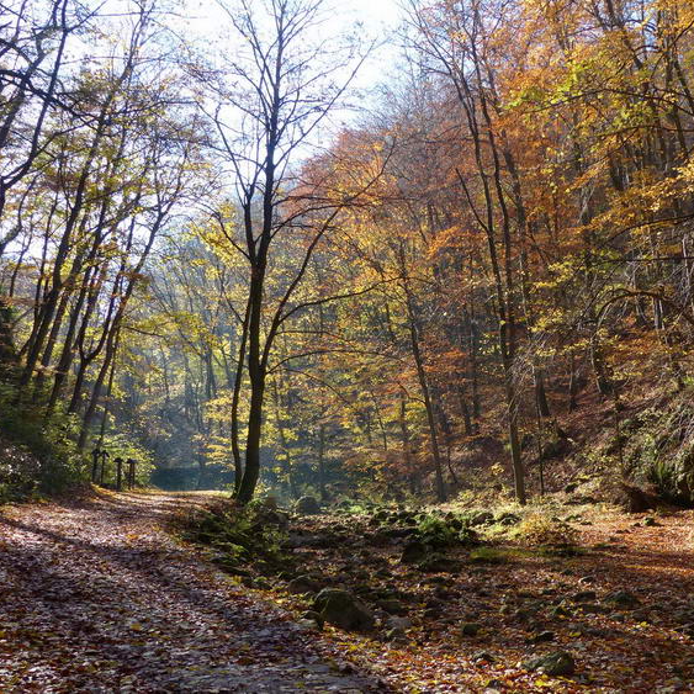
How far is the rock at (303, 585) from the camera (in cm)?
698.0
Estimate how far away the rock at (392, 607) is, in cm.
652.3
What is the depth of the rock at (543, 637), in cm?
539.8
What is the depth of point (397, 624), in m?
5.895
